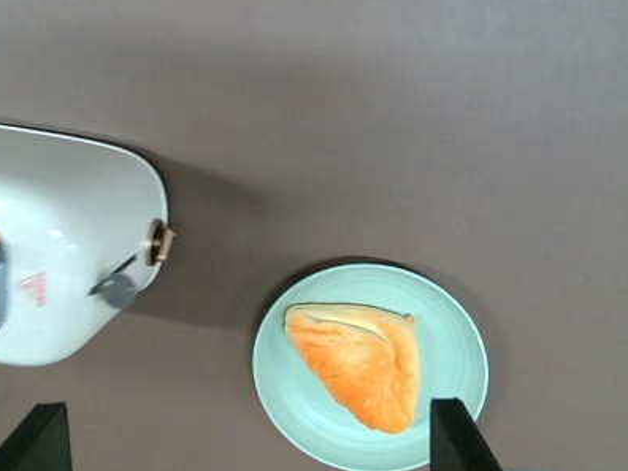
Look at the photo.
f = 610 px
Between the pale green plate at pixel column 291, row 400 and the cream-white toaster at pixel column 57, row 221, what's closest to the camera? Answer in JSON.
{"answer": "cream-white toaster"}
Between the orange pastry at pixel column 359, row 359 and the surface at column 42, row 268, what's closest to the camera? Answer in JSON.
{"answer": "surface at column 42, row 268"}
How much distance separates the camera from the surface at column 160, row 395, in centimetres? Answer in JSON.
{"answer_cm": 59.4}
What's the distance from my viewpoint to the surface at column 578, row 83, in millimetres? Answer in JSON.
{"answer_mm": 467}
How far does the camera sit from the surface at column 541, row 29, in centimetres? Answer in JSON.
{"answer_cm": 45.7}
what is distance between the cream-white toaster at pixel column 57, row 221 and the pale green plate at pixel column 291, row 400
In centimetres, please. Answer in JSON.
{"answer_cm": 28.4}
